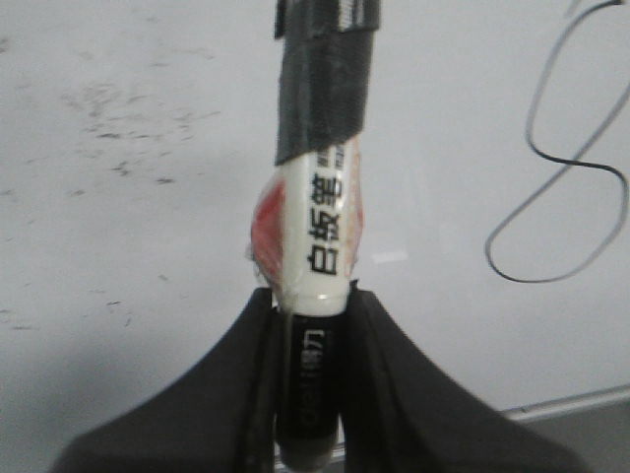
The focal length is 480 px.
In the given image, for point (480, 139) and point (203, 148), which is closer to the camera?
point (203, 148)

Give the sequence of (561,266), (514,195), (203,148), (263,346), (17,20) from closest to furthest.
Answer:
(263,346) → (17,20) → (203,148) → (514,195) → (561,266)

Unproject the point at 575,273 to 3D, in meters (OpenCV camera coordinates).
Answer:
(0.168, 0.038, 0.316)

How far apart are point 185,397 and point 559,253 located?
29.1 centimetres

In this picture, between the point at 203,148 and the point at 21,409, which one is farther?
the point at 21,409

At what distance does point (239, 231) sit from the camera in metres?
0.25

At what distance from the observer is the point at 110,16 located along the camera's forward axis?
0.643ft

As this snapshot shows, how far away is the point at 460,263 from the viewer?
296 mm

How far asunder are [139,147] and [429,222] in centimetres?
16.0

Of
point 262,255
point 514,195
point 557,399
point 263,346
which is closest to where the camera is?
point 263,346

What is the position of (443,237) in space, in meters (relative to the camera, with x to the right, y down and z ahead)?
(0.075, 0.014, 0.284)

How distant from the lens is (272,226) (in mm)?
109

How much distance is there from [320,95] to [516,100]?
0.19 metres

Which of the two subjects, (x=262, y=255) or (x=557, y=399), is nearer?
(x=262, y=255)

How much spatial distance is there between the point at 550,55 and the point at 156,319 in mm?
250

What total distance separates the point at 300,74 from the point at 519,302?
27.2cm

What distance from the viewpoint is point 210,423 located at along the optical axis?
0.06 meters

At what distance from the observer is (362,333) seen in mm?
98

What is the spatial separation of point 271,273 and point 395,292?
19.8cm

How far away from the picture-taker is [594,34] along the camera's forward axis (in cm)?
24.5

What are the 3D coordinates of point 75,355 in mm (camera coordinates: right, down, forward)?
(-133, 78, 270)

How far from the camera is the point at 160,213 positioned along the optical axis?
0.24m

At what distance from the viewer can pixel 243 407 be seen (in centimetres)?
6.8
